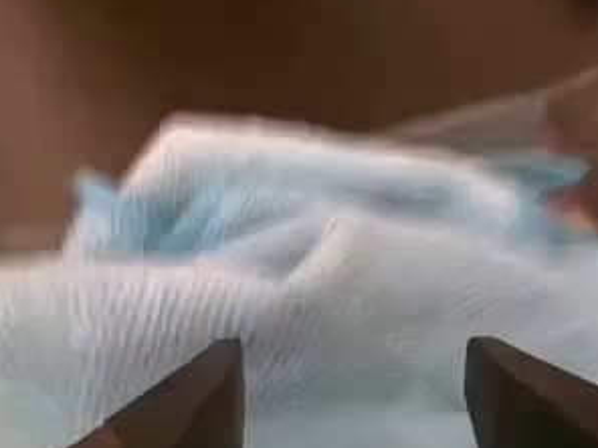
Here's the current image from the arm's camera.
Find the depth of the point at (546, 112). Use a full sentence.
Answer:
The point at (546, 112) appears at a camera distance of 26.9cm.
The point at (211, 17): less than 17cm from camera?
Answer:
no
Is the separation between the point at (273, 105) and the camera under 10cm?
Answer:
no
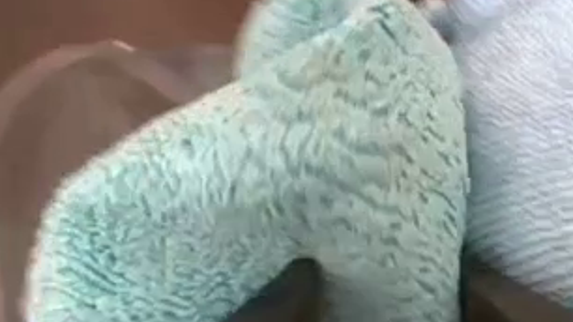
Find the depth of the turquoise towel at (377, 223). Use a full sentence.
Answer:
The turquoise towel at (377, 223) appears at a camera distance of 9.5cm.
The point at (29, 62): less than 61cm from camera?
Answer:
yes
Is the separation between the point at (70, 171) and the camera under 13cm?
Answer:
no
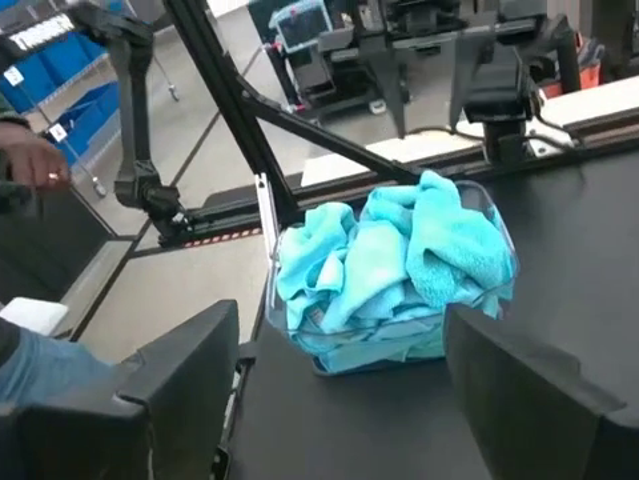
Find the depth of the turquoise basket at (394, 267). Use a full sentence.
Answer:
The turquoise basket at (394, 267) appears at a camera distance of 40.2cm.
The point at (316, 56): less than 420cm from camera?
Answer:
yes
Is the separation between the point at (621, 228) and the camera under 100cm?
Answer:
yes
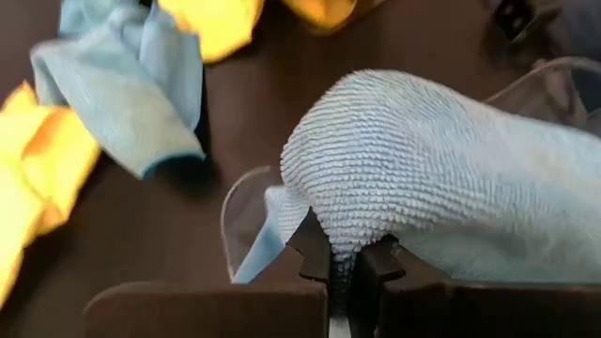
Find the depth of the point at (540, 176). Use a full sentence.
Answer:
The point at (540, 176) appears at a camera distance of 10.1cm.
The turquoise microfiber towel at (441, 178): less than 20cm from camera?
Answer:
yes
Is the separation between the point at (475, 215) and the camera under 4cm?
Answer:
no
